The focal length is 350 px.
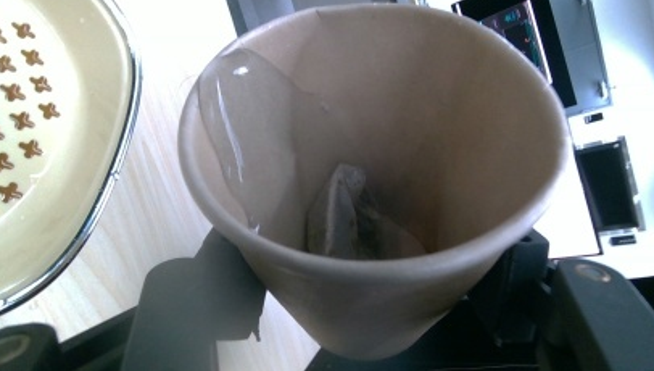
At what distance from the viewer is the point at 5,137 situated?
127 mm

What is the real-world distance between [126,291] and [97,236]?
0.044m

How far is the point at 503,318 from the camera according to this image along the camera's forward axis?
0.074 metres

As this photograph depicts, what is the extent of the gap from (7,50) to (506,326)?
0.627 feet

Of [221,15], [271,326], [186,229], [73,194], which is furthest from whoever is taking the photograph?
[221,15]

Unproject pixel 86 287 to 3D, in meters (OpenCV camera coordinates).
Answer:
(-0.159, 0.068, 0.229)

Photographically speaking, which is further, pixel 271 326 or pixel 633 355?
pixel 271 326

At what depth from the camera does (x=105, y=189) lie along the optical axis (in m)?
0.129

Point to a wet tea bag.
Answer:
[347, 213]

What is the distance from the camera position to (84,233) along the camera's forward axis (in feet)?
0.395

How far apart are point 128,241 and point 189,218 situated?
6.0cm

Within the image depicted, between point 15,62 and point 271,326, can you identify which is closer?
point 15,62

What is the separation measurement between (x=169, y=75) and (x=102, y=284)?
0.647ft

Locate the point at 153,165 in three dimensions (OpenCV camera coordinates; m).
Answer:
(-0.146, -0.017, 0.295)

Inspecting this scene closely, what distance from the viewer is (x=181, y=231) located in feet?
0.996

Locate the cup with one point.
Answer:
[374, 178]

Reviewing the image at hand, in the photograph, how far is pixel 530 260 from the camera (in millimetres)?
69

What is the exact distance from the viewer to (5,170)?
12.5 centimetres

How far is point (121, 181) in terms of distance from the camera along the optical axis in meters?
0.267
